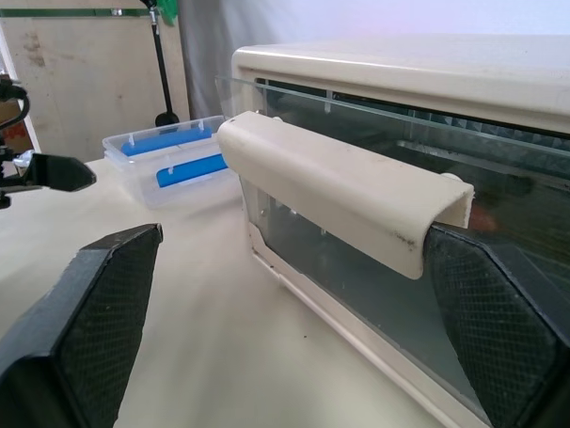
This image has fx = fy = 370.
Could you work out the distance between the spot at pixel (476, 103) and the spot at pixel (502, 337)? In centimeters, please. Just about 9.3 cm.
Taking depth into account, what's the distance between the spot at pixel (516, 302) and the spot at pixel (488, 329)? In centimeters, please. Somewhere around 1.0 cm.
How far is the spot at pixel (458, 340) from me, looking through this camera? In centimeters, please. 8.1 cm, roughly.
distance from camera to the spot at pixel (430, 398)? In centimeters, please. It's 19.4 cm away.
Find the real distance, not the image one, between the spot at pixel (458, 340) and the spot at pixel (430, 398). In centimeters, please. I'd say 13.8 cm.
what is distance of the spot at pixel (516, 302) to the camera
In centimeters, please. Roughly 6.5 cm from the viewpoint.
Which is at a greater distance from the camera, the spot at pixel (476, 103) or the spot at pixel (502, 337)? That would be the spot at pixel (476, 103).
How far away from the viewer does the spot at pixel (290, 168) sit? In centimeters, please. Approximately 13.9 cm.
